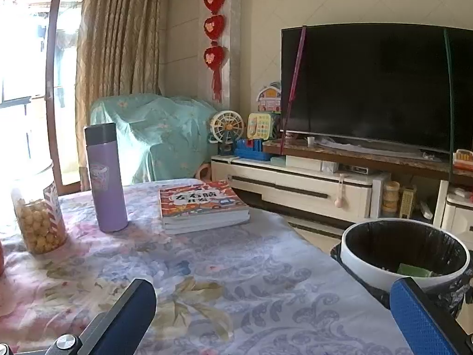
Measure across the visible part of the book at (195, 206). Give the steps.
Physical size ≈ 15.1 cm
Endpoints: (160, 212), (240, 199)
Apparent size = sqrt((240 - 160)^2 + (212 - 199)^2) = 81 px
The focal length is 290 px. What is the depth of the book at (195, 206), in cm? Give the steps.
Distance = focal length * physical size / apparent size = 290 * 15.1 / 81 = 54.1 cm
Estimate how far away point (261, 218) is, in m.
0.52
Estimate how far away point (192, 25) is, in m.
2.12
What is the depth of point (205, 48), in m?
2.00
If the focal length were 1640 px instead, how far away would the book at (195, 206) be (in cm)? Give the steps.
Distance = focal length * physical size / apparent size = 1640 * 15.1 / 81 = 305.7 cm
